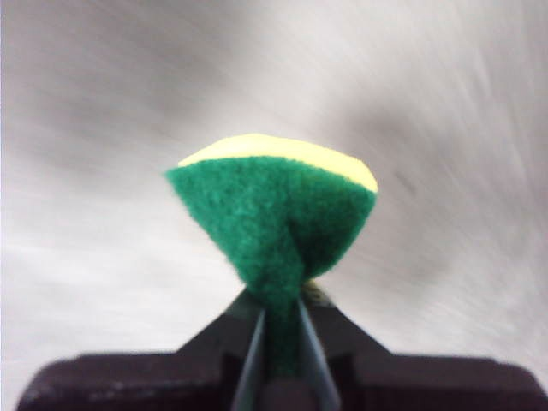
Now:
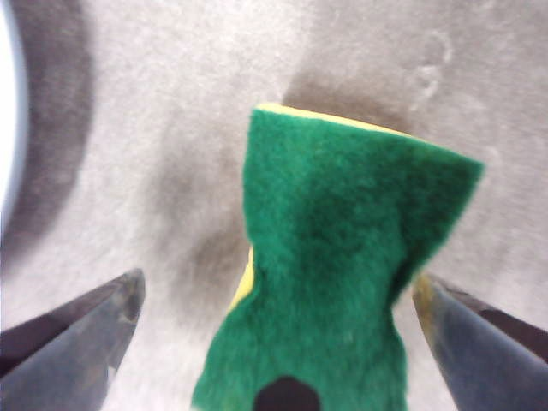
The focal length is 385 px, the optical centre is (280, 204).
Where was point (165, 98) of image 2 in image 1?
[271, 104]
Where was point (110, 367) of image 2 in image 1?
on the gripper
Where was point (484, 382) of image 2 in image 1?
on the gripper
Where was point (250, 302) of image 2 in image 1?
on the gripper
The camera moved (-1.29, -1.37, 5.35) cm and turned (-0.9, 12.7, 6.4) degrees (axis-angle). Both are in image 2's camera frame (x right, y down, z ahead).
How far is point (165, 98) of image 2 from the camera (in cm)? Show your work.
Match in image 1: (271, 104)
Lens distortion: small
Corrected for the turn = (271, 104) rotated by (0.9, -12.7, -6.4) degrees = (172, 101)
Parallax in x = 172 - 165 = 7 px, too small to triangulate
Depth by eye ≈ 14.3 cm
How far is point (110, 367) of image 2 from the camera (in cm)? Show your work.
Match in image 1: it moves with the camera, so can't triangulate
Depth by eye ≈ 5.6 cm
